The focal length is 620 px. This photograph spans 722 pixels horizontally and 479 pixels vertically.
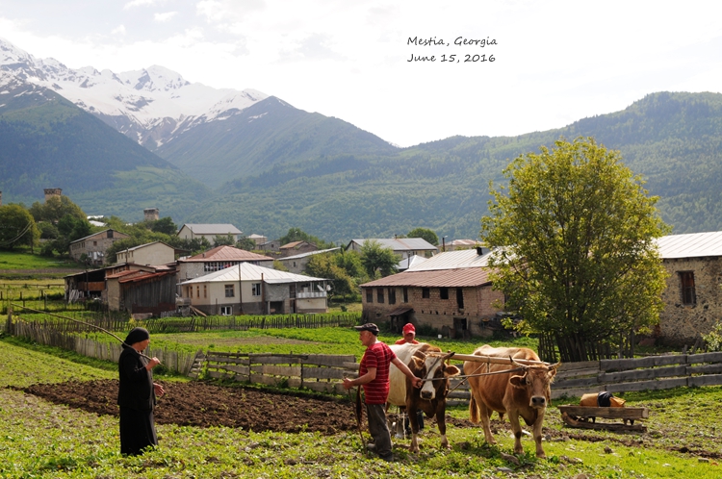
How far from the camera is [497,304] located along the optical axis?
92.9 feet

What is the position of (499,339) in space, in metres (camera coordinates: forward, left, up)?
(39.53, -8.75, -6.31)

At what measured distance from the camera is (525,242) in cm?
2344

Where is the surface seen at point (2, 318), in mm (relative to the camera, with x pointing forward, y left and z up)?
(47062, 27051, -5991)

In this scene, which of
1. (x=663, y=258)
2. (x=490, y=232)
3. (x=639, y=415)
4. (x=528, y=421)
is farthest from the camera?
(x=663, y=258)

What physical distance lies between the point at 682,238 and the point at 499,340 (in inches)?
484

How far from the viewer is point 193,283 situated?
62.9 m

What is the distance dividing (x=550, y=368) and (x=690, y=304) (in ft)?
75.3

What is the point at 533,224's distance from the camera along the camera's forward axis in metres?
23.3

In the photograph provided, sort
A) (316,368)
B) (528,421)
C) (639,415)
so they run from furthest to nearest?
(316,368) → (639,415) → (528,421)

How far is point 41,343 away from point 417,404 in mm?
31803

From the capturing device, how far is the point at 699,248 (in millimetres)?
30062

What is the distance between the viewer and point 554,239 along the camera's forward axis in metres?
23.0

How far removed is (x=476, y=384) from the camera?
11.8m

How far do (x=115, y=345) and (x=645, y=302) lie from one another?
23134 millimetres

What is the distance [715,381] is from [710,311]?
12.3 metres

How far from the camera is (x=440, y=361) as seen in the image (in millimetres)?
10414

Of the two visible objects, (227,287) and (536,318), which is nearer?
(536,318)

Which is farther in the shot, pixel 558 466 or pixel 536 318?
pixel 536 318

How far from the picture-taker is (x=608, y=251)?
73.9 feet

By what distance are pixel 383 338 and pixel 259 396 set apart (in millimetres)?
23484

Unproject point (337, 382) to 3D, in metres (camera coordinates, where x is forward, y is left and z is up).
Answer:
(19.41, 0.73, -4.45)

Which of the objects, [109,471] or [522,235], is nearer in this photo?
[109,471]
